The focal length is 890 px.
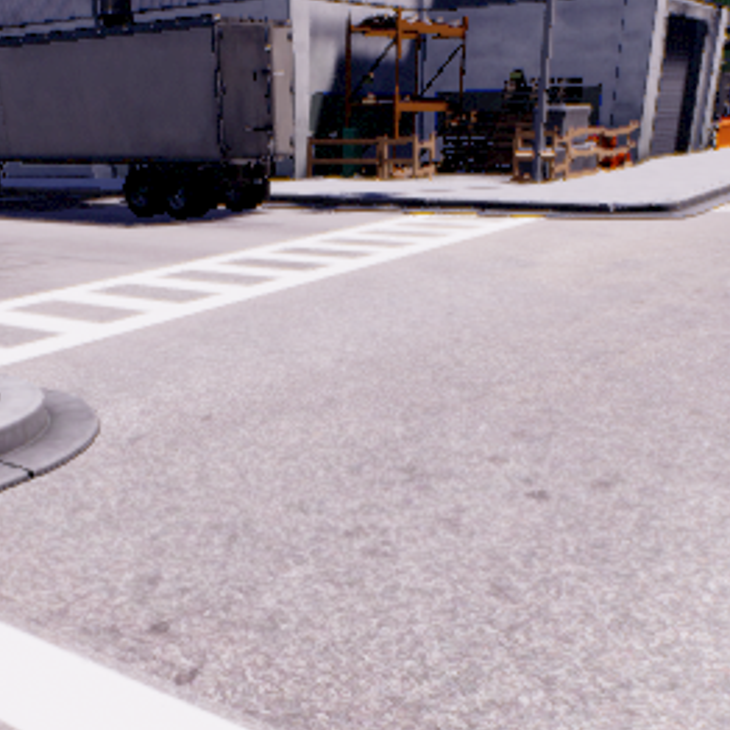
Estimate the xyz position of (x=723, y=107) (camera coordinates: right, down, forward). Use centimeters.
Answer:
(2533, -1729, 7207)

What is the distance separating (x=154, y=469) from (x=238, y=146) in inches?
632

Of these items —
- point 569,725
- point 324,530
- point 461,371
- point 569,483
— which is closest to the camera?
point 569,725

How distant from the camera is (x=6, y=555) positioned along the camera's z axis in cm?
479

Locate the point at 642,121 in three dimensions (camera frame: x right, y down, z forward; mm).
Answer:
(8740, -7317, 31920)

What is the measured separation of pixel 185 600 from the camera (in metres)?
4.32

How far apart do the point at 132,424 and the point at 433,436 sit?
7.83 feet

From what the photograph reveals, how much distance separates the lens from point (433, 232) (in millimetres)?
18627

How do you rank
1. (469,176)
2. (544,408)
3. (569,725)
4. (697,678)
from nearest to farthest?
(569,725) < (697,678) < (544,408) < (469,176)

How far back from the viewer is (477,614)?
13.8ft

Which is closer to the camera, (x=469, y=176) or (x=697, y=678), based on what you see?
(x=697, y=678)

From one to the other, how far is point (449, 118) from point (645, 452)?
30598 mm

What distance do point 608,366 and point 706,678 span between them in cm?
520

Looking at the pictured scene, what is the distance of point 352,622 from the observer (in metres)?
4.12

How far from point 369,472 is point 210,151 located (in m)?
16.4

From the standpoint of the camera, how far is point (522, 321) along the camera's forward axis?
34.8ft

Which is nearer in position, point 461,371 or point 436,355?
point 461,371

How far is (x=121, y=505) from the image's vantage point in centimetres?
550

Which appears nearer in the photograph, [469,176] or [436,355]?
[436,355]

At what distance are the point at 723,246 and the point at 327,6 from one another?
18.3 m

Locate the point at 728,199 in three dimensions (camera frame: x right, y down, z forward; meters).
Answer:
(8.38, -3.53, 22.95)

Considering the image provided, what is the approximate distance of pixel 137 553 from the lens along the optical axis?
15.9 feet

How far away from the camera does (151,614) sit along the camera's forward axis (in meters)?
4.18
